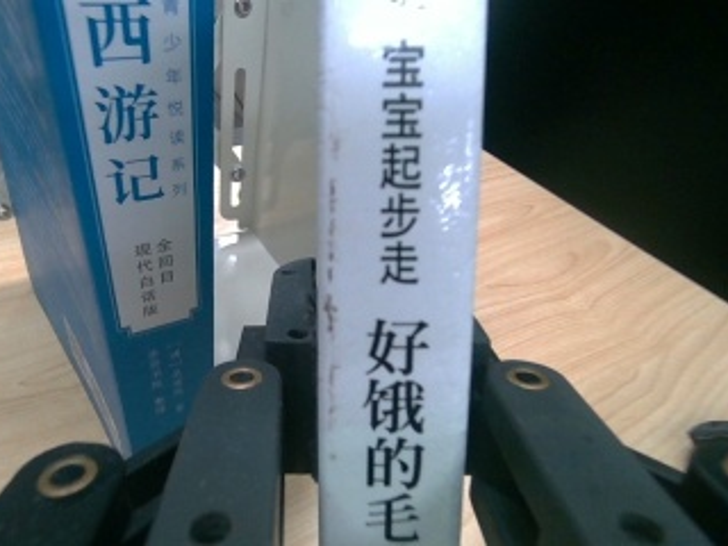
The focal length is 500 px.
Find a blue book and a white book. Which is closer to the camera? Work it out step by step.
Blue book: at (96, 67), depth ≈ 8.1 cm
White book: at (401, 51), depth ≈ 5.8 cm
Depths: 5.8 < 8.1
Closer: white book
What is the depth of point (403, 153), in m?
0.061
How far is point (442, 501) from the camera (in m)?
0.070
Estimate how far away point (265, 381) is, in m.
0.074
